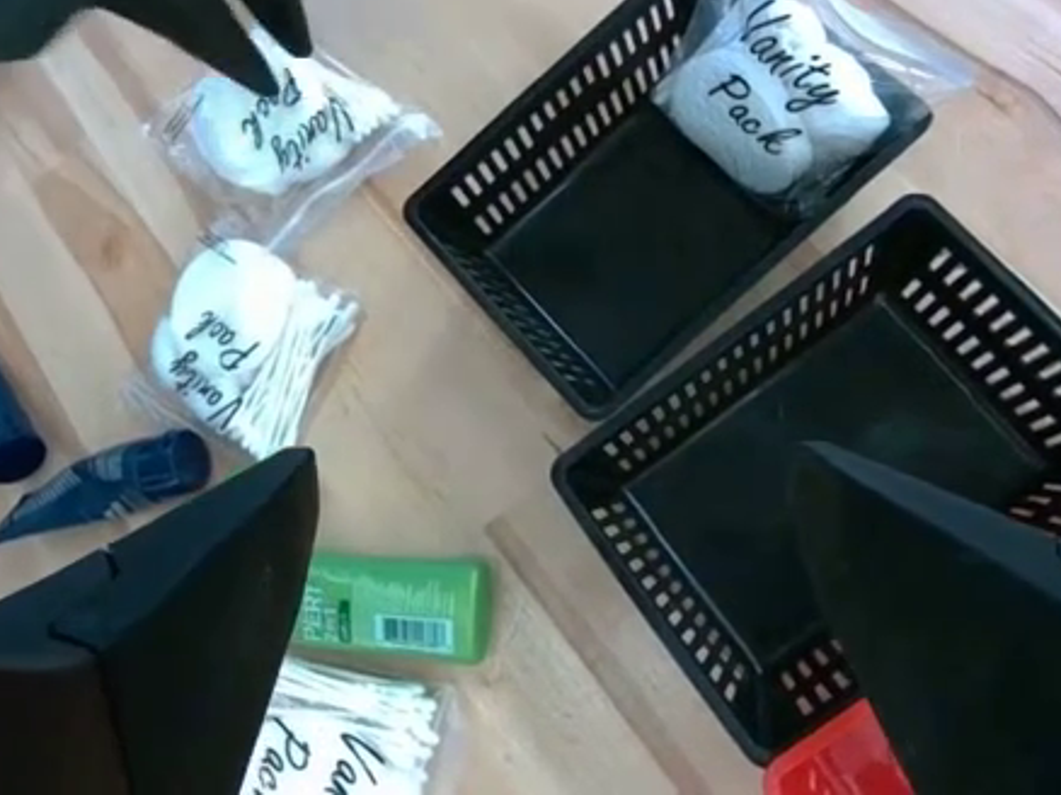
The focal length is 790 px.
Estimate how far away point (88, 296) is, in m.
0.40
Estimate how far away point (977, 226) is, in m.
0.30
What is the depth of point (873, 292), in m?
0.29
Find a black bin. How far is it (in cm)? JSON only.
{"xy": [907, 359], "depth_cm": 29.2}
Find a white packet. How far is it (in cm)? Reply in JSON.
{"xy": [284, 151], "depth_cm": 36.1}
